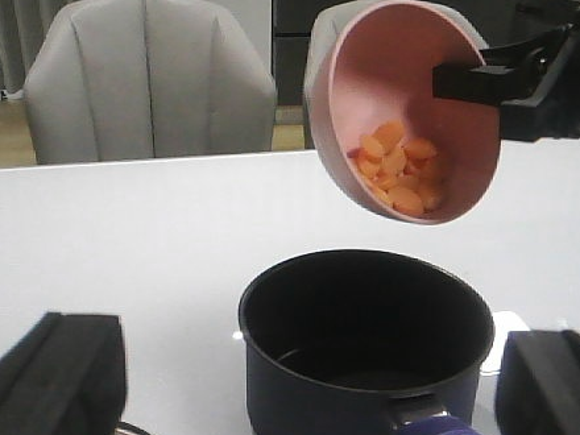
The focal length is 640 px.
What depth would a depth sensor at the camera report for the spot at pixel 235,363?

0.516 m

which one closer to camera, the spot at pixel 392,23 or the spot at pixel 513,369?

the spot at pixel 513,369

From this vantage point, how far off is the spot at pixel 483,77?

0.372 m

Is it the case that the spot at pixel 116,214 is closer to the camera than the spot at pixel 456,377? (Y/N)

N

